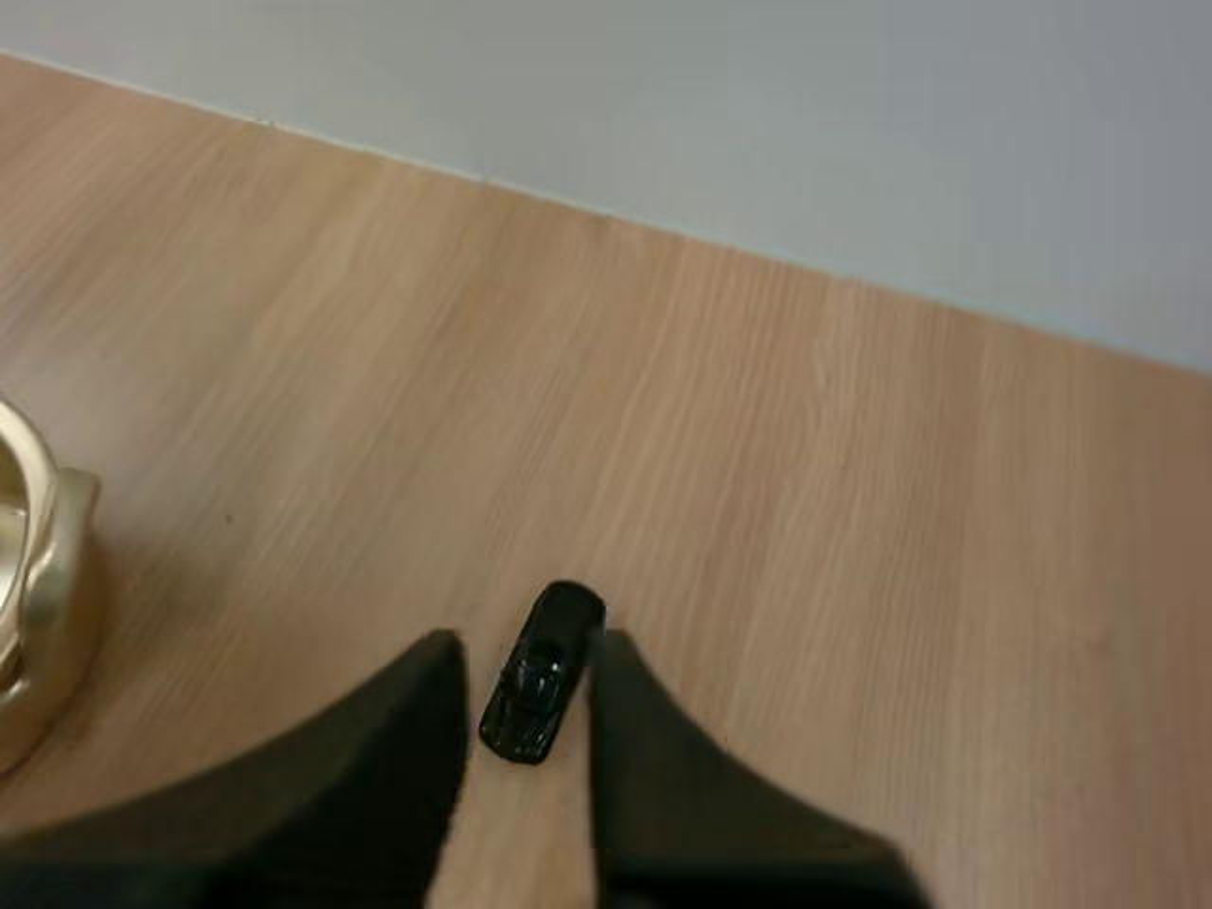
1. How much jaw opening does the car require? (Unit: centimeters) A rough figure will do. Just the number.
3
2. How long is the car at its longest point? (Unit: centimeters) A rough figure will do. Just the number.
7
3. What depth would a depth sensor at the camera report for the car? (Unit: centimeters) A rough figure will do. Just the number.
27
